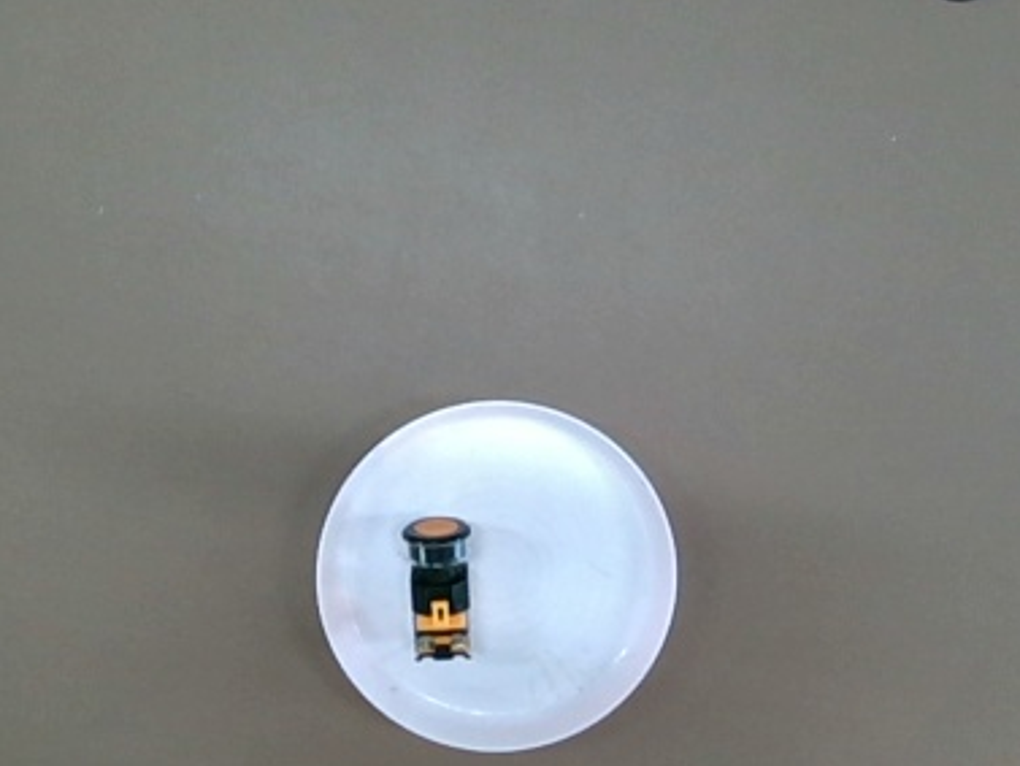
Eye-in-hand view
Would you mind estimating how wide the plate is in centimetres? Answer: 18.5 centimeters
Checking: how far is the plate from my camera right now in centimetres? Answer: 54.7 centimeters
